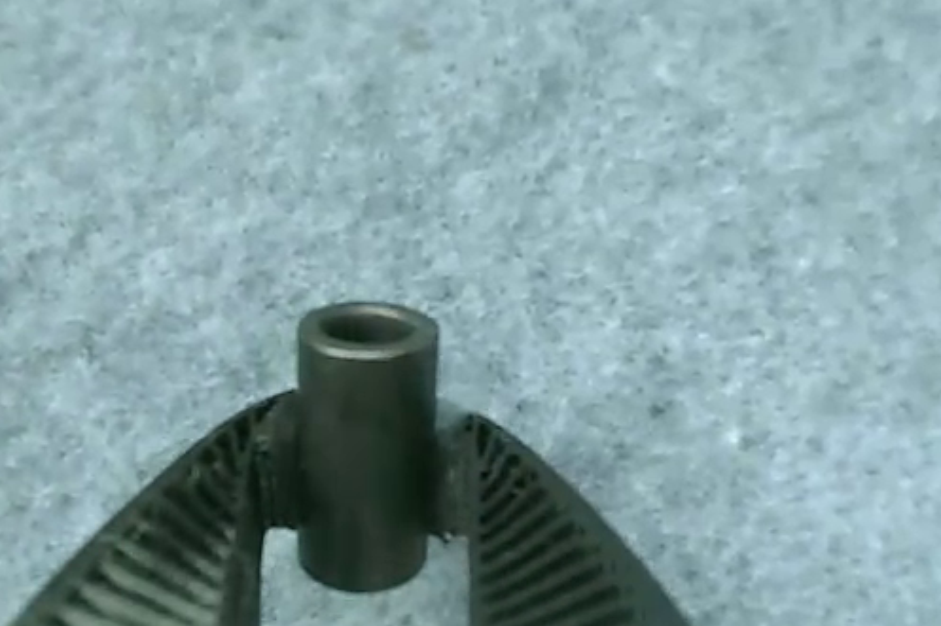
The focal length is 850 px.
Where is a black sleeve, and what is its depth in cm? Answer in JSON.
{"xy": [368, 371], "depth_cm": 10.3}
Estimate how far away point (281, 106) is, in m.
0.144
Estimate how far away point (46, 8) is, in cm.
14.8
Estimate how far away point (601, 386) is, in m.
0.141
